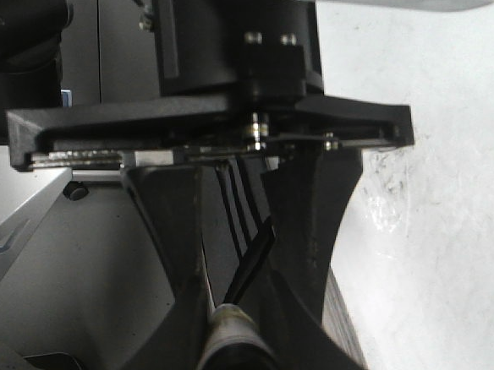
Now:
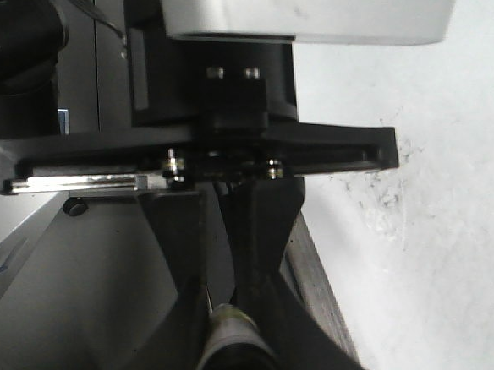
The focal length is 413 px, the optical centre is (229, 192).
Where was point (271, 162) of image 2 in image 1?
moved
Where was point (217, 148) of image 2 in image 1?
moved
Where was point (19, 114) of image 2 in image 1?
[22, 93]
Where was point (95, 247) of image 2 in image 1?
[95, 232]
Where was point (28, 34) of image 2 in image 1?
[32, 11]
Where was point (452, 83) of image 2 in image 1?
[460, 69]
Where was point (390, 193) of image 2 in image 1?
[395, 179]
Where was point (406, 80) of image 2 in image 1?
[414, 66]
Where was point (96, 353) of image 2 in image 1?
[95, 336]
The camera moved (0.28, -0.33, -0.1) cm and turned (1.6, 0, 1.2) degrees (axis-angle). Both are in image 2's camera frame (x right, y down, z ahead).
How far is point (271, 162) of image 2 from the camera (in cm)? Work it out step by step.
Same point in image 1: it moved, so can't triangulate
Estimated depth ≈ 15.0 cm
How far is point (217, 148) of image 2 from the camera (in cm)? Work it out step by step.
Same point in image 1: it moved, so can't triangulate
Estimated depth ≈ 14.3 cm
